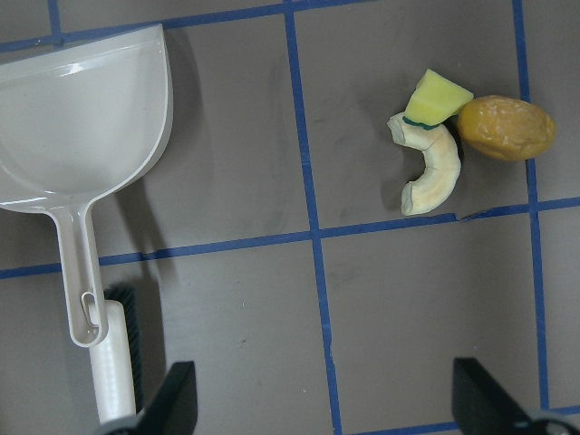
**Question:** Check: the spot at x=405, y=236 nearer than 20 centimetres to camera?
**Answer:** Nope.

**Question:** Tell me if the spot at x=162, y=58 is nearer to the camera than 100 centimetres.
**Answer:** Yep.

**Question:** depth of the spot at x=143, y=244
**Answer:** About 46.3 centimetres.

**Question:** Distance from camera to the spot at x=546, y=233: does it exceed 30 centimetres?
**Answer:** Yep.

**Question:** Depth reading at the spot at x=307, y=360?
**Answer:** About 47.3 centimetres.

**Question:** does the spot at x=473, y=170 sit further than 80 centimetres away from the lens
**Answer:** Nope.

**Question:** What's the distance from my viewpoint to the spot at x=517, y=393?
**Answer:** About 47.5 centimetres.

